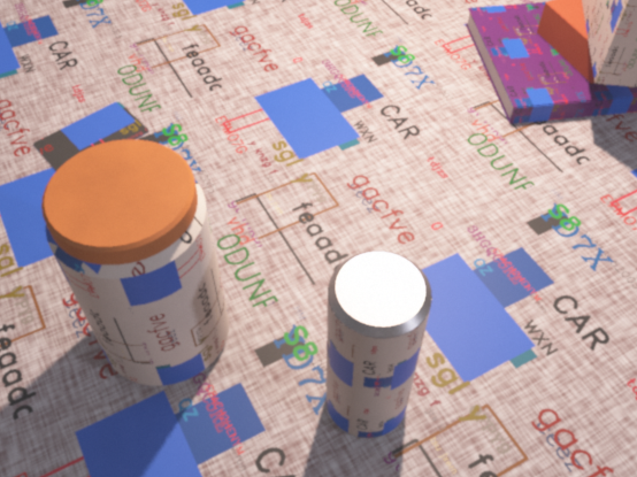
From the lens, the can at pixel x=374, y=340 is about thirty-three centimetres away.
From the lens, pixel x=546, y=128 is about sixty-one centimetres away.
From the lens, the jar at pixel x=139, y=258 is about thirty-five centimetres away.
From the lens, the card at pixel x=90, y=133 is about sixty-one centimetres away.
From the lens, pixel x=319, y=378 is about forty-six centimetres away.
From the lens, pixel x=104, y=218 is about thirty-five centimetres away.
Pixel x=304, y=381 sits forty-six centimetres from the camera.
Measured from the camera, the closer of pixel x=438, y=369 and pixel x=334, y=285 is pixel x=334, y=285.
